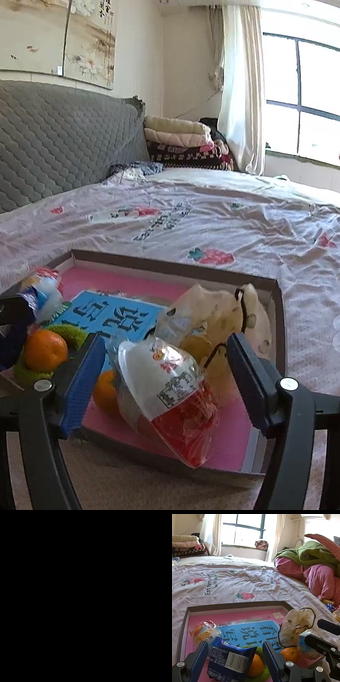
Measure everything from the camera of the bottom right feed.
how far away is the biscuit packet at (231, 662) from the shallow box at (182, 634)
Around 5 inches
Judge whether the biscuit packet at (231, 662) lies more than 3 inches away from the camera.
Yes
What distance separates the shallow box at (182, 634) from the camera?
Around 7 inches
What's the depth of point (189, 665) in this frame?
Around 2 inches
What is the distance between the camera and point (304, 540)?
Around 104 inches
